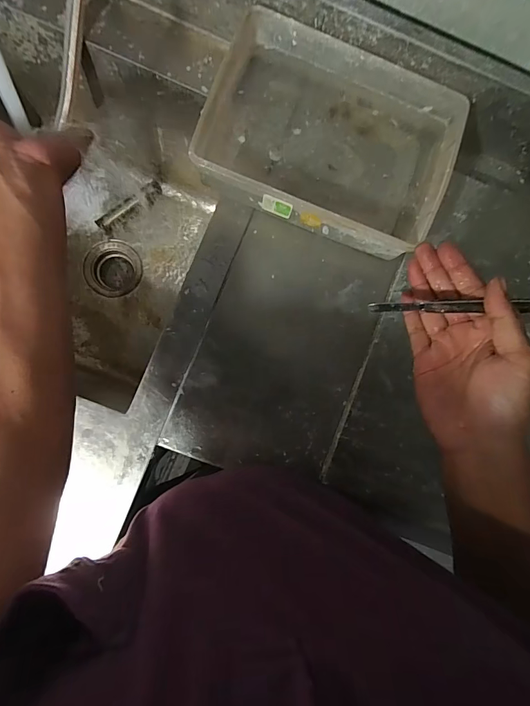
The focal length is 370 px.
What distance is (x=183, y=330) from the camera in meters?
0.442

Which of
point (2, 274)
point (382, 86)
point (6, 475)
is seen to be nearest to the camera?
point (6, 475)

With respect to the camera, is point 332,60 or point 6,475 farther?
point 332,60

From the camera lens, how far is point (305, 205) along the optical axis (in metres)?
0.397

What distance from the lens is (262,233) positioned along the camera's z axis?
1.505 ft

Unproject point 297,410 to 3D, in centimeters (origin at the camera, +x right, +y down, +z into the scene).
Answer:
(4.0, 7.0, 44.8)

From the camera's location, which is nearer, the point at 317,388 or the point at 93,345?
the point at 317,388

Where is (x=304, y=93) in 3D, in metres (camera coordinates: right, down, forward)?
(0.049, -0.321, 0.458)

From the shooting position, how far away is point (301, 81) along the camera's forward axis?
453mm

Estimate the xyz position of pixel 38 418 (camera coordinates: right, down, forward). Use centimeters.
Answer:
(-15.0, 4.3, 24.3)

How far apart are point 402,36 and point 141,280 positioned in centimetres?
56.0

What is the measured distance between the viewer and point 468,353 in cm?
29.6

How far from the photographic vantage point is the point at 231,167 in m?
0.448

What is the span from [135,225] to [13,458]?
607mm

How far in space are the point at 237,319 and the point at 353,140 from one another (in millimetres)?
265

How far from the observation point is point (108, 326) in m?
0.722

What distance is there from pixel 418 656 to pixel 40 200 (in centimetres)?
37.1

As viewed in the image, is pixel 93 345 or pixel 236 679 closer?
pixel 236 679

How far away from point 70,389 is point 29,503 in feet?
0.264

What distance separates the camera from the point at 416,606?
20.7 centimetres

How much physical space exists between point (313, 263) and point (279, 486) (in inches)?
10.54

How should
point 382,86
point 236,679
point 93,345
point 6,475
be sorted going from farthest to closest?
point 93,345 → point 382,86 → point 6,475 → point 236,679

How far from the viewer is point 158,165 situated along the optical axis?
693 mm
